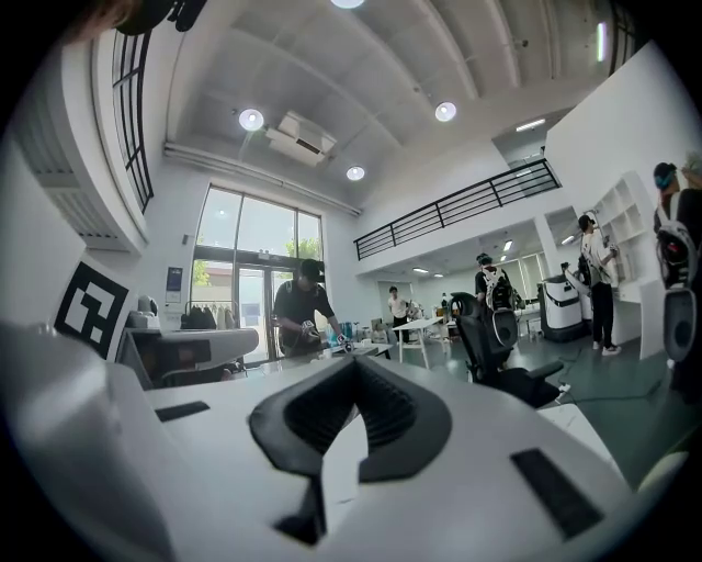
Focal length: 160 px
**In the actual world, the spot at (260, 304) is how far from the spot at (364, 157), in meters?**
5.39 m.

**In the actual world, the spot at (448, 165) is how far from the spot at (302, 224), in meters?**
4.63 m.

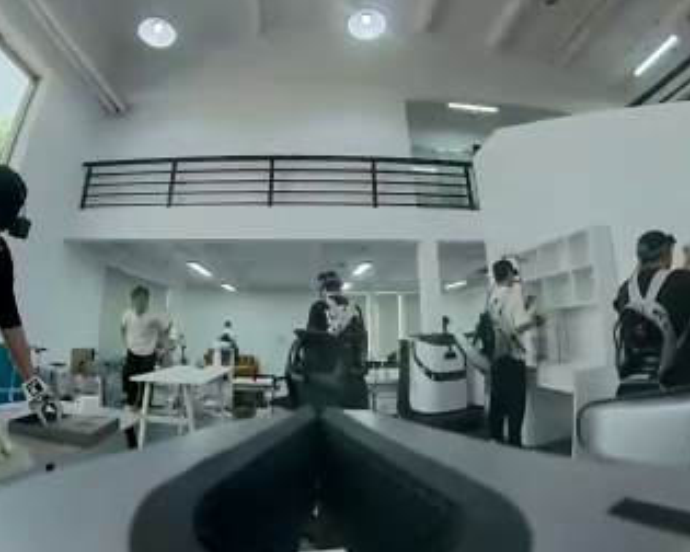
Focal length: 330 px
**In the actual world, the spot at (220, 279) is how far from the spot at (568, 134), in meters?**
5.62 m.

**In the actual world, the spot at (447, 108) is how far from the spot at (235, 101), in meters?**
3.58 m.

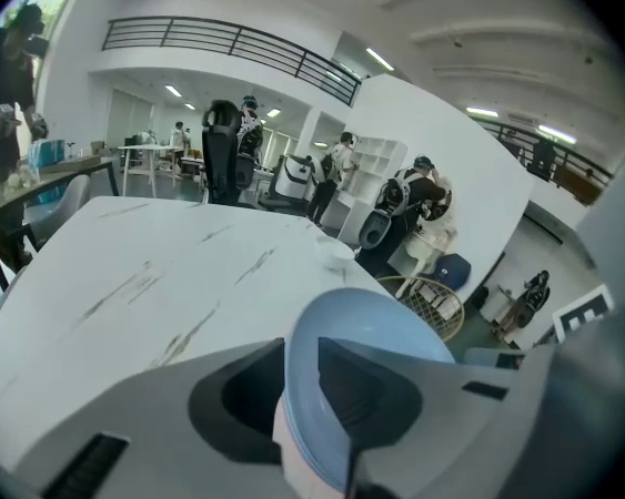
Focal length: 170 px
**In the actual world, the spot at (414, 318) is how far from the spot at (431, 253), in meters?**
1.93 m.

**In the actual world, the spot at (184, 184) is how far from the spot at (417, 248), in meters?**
4.08 m.

